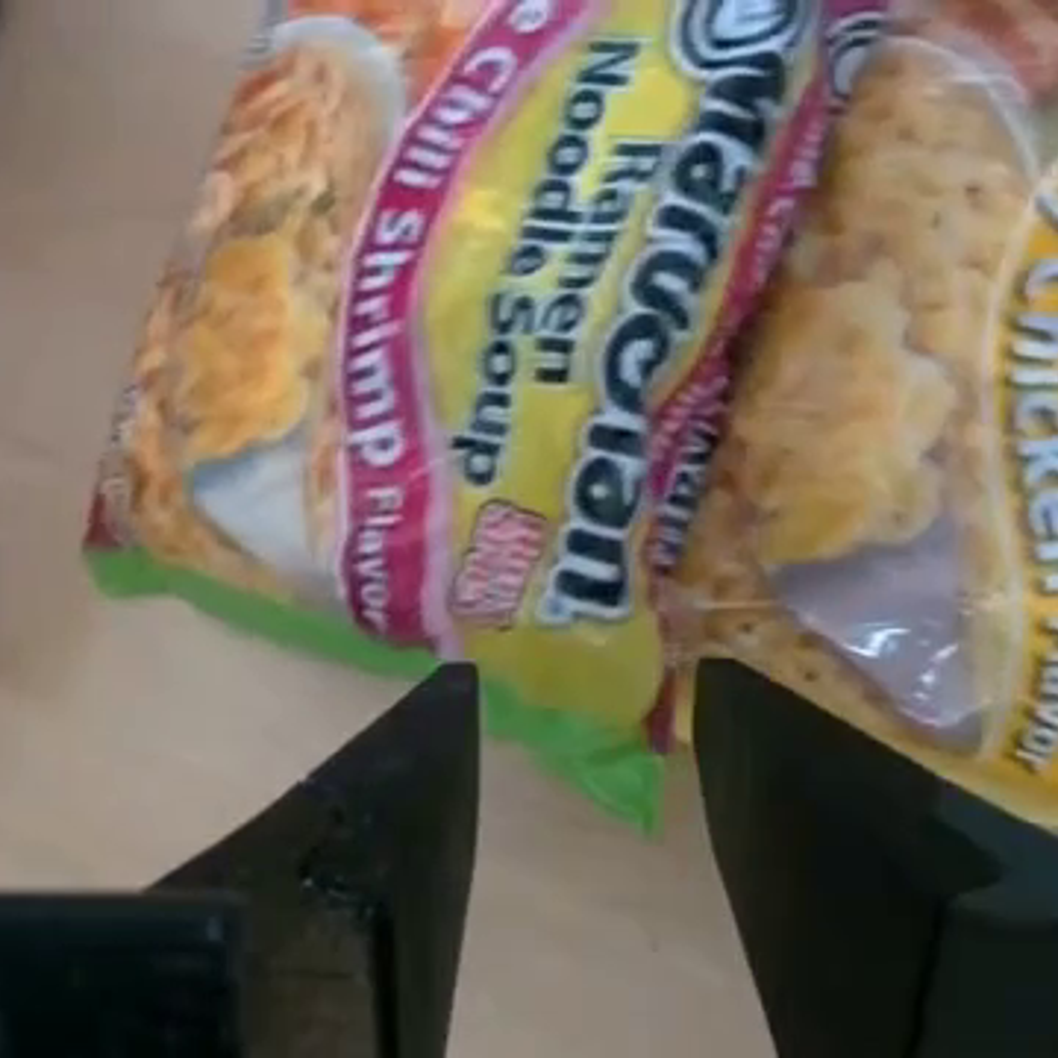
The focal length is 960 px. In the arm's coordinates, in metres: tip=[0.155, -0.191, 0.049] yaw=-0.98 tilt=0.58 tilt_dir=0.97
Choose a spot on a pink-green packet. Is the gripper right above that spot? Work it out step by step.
Pink-green packet: at (427, 324)
Spot straight below the gripper: (603, 700)
Gap right in the image ≈ -0.023 m
Gap up in the image ≈ 0.053 m
Image right, in the arm's axes = (cos(yaw), sin(yaw)) = (cos(-0.98), sin(-0.98)) = (0.557, -0.830)
Image up, in the arm's axes = (-sin(yaw), cos(yaw)) = (0.830, 0.557)
Move = gap right · image right + gap up · image up = -0.023 · (0.557, -0.830) + 0.053 · (0.830, 0.557) = (0.031, 0.049) m
New position = tip + move = (0.155, -0.191) + (0.031, 0.049) = (0.186, -0.142) m
Distance to move = √(0.031² + 0.049²) = 0.058 m
Lined up (within 0.02 m)? 0.058 ≥ 0.02, so no
